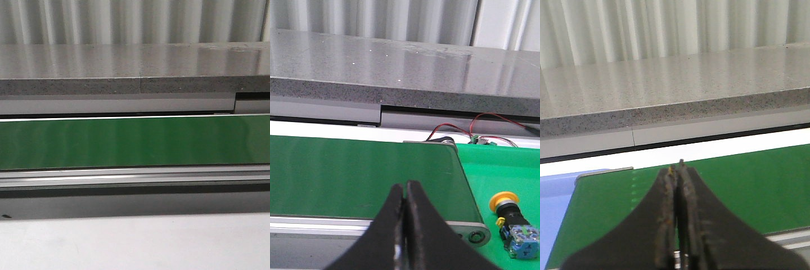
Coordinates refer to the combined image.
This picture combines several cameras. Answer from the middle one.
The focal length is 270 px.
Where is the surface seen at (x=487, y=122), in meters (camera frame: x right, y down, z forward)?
(0.164, -0.024, 0.546)

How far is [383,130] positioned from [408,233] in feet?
1.475

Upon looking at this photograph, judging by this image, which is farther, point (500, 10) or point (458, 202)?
point (500, 10)

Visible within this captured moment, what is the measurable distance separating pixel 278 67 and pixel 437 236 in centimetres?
56.1

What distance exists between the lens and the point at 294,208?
26.3 centimetres

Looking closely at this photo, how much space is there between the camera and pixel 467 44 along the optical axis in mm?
955

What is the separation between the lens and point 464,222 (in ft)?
0.859

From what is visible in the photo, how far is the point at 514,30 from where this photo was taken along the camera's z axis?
3.068 feet

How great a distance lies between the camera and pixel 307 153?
0.344m

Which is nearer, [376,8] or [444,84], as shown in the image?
[444,84]

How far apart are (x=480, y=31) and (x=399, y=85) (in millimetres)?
566

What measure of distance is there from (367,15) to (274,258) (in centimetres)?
81.0

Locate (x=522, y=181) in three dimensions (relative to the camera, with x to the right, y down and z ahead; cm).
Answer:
(18.1, 7.1, 42.6)

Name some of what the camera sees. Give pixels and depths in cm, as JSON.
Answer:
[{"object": "green conveyor belt", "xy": [337, 175], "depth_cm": 31.1}, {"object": "button", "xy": [513, 220], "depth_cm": 31.6}]

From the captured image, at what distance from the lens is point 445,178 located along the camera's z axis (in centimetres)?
32.1

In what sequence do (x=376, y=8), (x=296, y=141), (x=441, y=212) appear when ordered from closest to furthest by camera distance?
(x=441, y=212), (x=296, y=141), (x=376, y=8)

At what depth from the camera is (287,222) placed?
0.255 m

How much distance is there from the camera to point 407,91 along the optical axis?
505 mm
